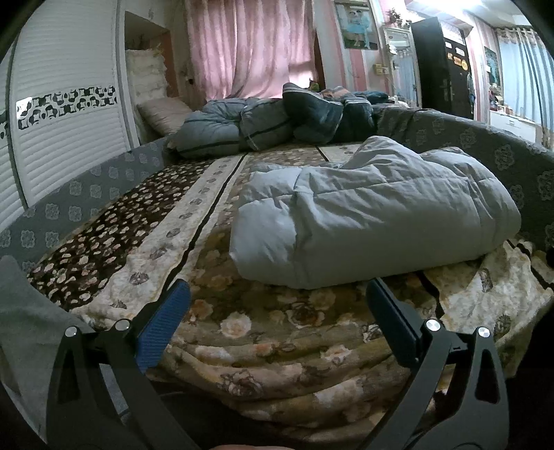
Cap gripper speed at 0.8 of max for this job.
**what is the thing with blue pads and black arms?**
It's the gripper, with its two fingers reaching into view.

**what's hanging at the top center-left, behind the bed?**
pink curtains

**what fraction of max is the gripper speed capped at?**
Gripper speed is capped at 0.8 of max.

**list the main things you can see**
bed cover, puffy garment, pillows, curtains, cabinets, gripper fingers

**Tell me the distance from the camera to the flowered blanket seen at [277, 332].**
25.8 cm

